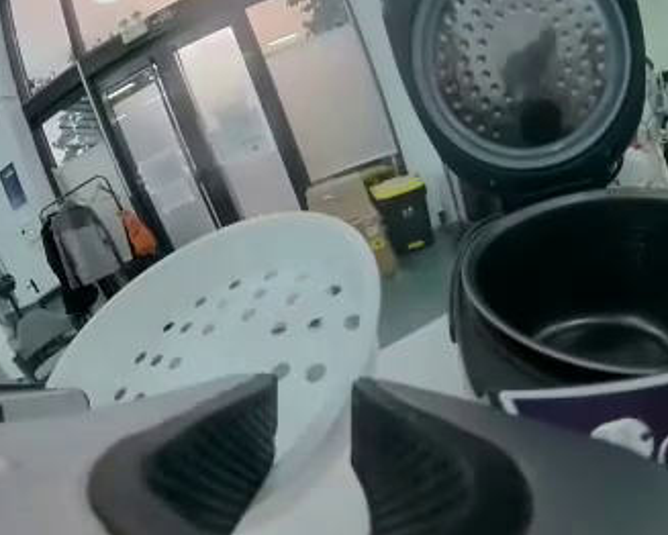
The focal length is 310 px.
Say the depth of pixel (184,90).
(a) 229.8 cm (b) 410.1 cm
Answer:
a
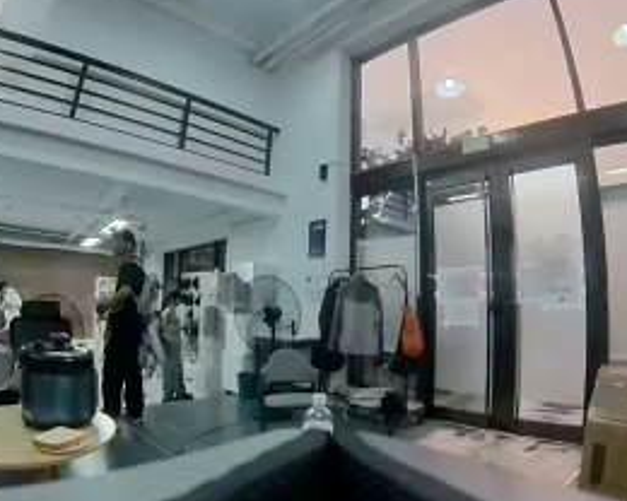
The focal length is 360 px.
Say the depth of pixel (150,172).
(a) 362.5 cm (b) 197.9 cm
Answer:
a
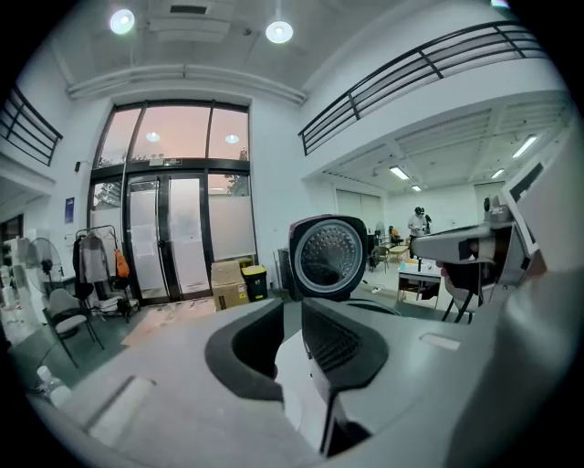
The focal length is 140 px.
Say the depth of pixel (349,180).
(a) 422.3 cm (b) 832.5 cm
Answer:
a
